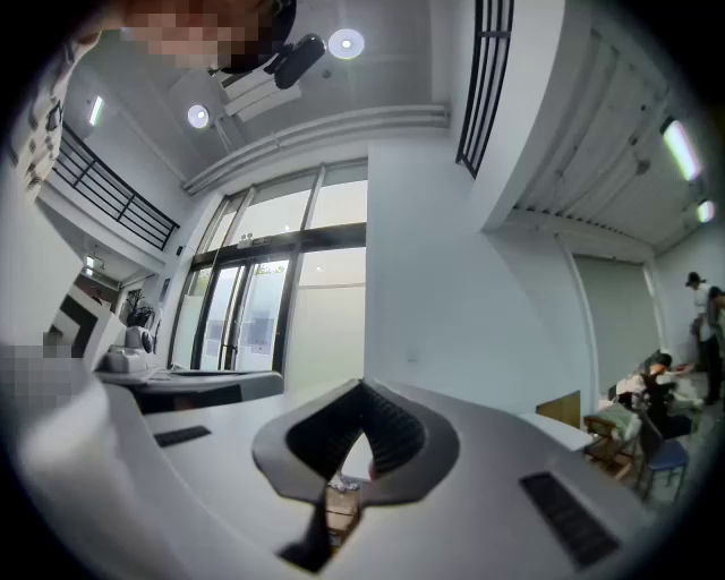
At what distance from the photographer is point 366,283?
1.441 metres

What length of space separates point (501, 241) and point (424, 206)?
85.9cm

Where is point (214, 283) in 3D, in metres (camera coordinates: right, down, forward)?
(-2.315, -0.124, 2.155)

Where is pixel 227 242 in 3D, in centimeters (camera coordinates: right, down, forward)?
(-235.1, -83.8, 242.0)

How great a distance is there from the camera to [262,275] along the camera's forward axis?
80.95 inches

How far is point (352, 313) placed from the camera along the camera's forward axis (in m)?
1.698

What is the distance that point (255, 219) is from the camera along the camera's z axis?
2.574m

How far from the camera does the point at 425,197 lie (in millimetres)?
1688

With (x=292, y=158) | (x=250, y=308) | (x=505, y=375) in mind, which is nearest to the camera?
(x=505, y=375)

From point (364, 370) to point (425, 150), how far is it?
2986 mm

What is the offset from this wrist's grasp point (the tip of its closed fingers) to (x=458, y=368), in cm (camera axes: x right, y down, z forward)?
(69.5, 51.0, 99.2)

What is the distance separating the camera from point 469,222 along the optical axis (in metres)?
1.499

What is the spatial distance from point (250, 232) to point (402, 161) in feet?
7.907

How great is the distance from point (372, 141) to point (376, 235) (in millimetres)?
2140

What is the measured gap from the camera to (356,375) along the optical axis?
1480mm

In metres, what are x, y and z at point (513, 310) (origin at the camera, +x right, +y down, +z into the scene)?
(1.245, 0.160, 1.153)

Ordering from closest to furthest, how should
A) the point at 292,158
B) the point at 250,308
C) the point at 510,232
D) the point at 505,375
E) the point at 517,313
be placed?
the point at 505,375, the point at 517,313, the point at 510,232, the point at 250,308, the point at 292,158

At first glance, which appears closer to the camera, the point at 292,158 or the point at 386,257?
the point at 386,257

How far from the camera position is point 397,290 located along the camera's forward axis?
1.380m

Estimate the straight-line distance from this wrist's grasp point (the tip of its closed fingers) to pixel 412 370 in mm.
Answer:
1226

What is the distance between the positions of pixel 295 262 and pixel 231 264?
1235 millimetres

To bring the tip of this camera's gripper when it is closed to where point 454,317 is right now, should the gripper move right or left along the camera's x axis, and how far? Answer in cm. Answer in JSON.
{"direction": "right", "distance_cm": 71.0}

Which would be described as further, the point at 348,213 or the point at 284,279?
the point at 348,213

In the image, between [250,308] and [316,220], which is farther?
[316,220]

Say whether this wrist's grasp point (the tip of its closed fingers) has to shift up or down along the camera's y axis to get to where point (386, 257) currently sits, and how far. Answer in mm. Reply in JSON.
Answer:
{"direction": "up", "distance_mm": 356}

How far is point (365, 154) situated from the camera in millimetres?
2605

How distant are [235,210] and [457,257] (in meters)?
4.049
